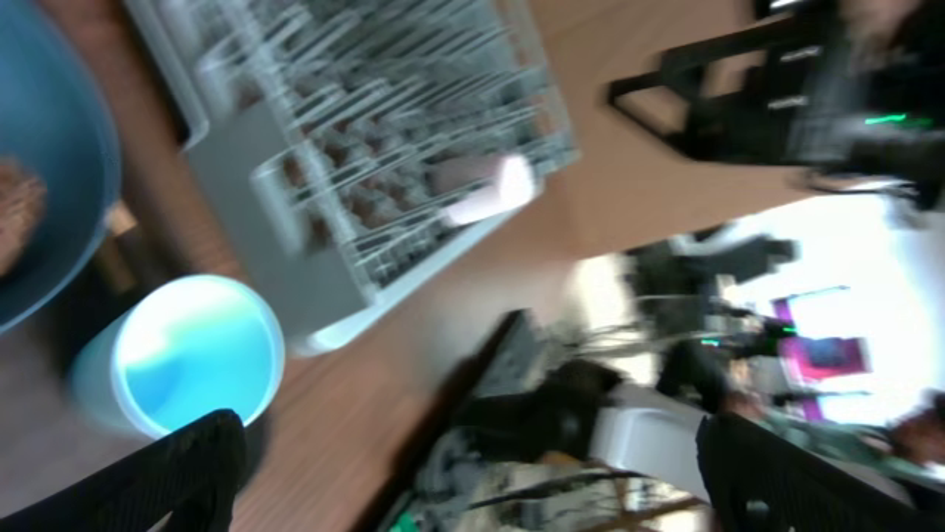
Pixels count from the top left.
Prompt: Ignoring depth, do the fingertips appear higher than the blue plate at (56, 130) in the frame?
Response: no

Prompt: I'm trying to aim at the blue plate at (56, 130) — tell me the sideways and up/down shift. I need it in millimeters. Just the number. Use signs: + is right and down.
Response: -212, -28

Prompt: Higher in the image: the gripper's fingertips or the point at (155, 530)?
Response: the gripper's fingertips

